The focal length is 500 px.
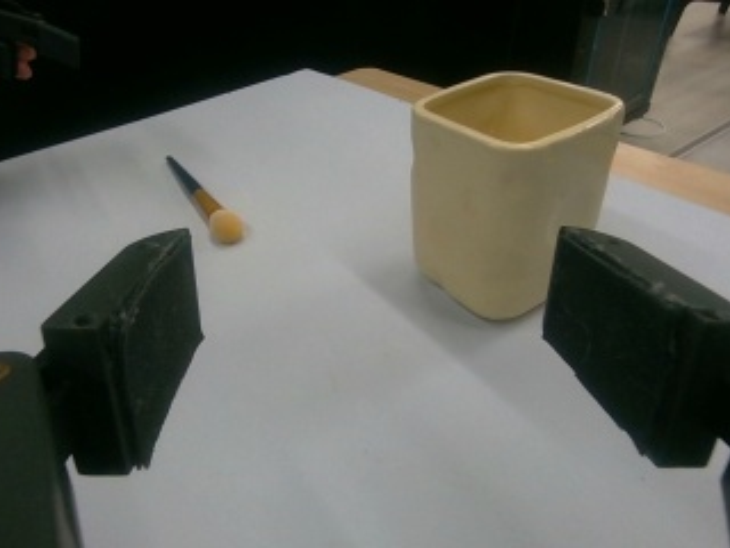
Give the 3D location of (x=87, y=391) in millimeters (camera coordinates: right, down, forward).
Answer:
(-40, 17, 69)

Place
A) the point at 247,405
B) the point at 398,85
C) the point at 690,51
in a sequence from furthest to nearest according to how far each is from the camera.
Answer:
1. the point at 690,51
2. the point at 398,85
3. the point at 247,405

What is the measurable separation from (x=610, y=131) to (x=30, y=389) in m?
0.249

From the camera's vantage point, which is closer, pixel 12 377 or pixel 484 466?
pixel 12 377

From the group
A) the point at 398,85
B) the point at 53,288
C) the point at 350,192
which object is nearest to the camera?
the point at 53,288

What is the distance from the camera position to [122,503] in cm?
21.8

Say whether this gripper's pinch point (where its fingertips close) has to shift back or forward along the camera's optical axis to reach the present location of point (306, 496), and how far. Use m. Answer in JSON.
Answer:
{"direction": "forward", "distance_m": 0.102}

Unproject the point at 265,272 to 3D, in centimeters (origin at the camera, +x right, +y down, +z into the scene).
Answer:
(-6.9, -0.1, 34.1)

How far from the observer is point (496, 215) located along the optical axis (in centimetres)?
23.6

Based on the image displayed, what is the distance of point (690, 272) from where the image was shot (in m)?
0.305

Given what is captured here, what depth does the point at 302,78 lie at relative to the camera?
0.671m

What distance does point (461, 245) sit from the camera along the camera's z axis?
264 mm

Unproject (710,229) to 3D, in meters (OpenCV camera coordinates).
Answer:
(0.225, -0.029, 0.334)

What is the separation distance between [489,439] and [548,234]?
104mm

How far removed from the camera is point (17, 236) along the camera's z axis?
0.405 meters

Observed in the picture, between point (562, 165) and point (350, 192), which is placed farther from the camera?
point (350, 192)

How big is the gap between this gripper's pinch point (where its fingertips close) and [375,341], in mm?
173

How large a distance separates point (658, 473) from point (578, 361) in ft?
0.512

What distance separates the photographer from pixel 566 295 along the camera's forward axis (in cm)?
9.9

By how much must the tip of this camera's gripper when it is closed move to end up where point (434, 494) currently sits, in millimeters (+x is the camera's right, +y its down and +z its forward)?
(27, 85, 99)

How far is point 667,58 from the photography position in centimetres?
253.5

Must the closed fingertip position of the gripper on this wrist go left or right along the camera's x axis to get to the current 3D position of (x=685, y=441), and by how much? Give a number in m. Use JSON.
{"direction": "right", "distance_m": 0.047}

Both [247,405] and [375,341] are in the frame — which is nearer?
[247,405]

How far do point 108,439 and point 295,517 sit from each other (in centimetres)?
15.8

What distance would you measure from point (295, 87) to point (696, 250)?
492 millimetres

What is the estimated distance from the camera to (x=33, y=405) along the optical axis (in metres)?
0.059

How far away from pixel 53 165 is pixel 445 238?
459mm
